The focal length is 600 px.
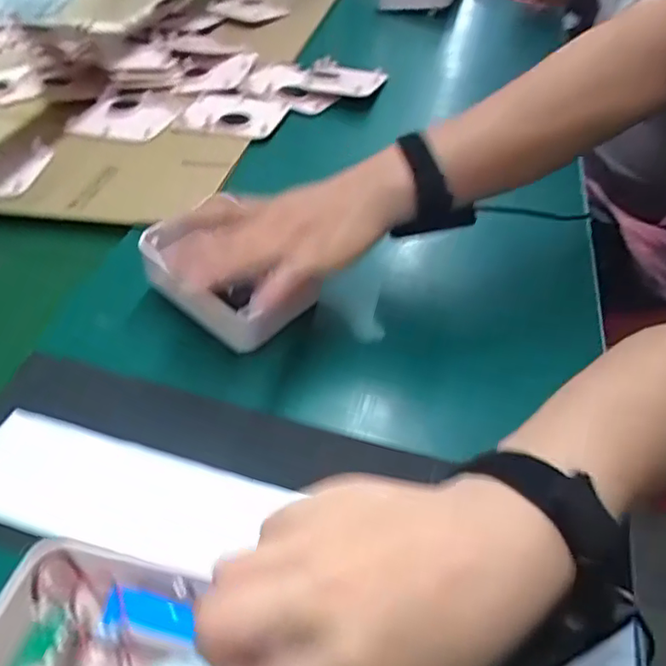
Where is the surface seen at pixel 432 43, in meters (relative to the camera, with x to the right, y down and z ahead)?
(0.180, -0.526, 1.089)

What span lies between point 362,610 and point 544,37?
3.896 feet

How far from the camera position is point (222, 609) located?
0.632ft

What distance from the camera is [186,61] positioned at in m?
0.832

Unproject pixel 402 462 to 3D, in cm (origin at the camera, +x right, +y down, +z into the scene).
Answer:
(4.6, 8.7, 40.0)

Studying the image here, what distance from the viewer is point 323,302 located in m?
0.510

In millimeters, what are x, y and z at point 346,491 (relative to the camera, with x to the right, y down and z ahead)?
(5, 60, 228)

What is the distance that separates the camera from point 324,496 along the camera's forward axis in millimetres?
227

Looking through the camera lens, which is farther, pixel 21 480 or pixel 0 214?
pixel 0 214

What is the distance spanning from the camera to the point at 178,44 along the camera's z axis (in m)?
0.851

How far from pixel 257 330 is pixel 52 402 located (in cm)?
15.4

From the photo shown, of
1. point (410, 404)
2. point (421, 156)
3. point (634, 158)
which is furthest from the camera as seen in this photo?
point (634, 158)

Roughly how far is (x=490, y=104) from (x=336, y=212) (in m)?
0.134

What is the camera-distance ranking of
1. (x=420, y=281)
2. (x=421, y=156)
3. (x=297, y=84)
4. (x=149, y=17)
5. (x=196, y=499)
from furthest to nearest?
(x=149, y=17) > (x=297, y=84) > (x=420, y=281) > (x=421, y=156) > (x=196, y=499)

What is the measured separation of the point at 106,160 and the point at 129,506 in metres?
0.424

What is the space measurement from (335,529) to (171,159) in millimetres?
549

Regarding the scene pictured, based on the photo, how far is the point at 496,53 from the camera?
112.0cm

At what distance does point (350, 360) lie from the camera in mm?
546

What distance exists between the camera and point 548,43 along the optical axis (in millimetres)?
1144

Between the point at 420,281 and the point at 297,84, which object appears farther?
the point at 297,84

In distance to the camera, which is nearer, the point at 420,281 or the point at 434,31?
the point at 420,281

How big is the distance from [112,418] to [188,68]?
0.591m

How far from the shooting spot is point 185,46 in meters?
0.850
